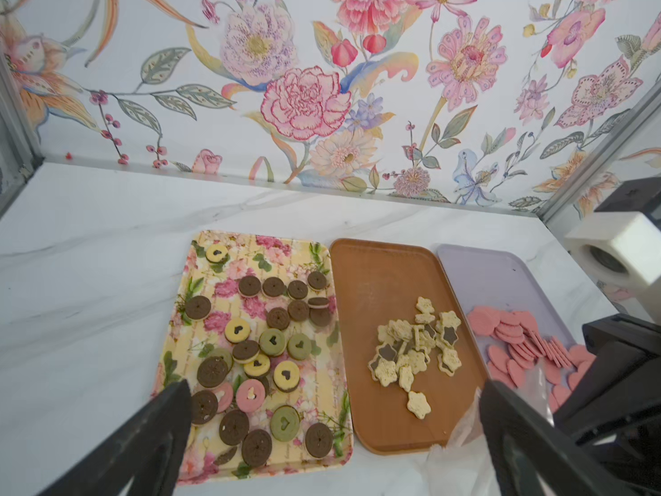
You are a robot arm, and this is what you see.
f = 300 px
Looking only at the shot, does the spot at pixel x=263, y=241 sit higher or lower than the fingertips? higher
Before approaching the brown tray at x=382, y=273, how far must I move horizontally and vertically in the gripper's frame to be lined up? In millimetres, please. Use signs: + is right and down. [78, 216]
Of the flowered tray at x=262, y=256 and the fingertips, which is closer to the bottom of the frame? the fingertips
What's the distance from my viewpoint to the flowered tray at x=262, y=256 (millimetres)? 479
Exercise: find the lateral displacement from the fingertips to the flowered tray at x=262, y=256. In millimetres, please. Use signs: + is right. -119
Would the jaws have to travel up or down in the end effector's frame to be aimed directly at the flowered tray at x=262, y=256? down
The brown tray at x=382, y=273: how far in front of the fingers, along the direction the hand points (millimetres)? 376
